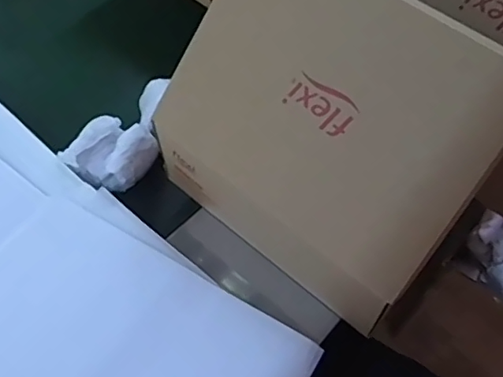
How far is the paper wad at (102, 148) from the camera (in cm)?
75.5
